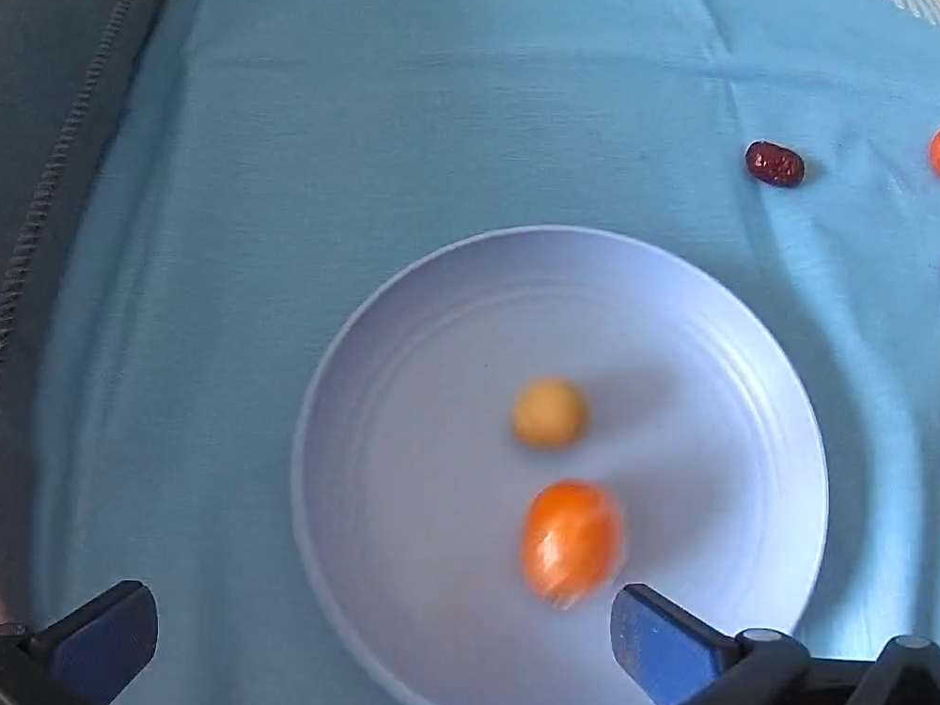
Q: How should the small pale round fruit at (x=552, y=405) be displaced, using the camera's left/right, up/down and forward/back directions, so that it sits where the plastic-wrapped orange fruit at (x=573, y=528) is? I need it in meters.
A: 0.001 meters to the right, 0.041 meters down, 0.027 meters back
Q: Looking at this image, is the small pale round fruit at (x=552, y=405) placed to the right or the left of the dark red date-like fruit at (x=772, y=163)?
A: left
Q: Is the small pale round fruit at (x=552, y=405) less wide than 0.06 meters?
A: yes
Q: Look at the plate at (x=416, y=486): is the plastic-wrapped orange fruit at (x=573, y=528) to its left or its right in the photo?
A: right
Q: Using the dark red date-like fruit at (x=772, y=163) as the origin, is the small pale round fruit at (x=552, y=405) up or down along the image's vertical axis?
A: down
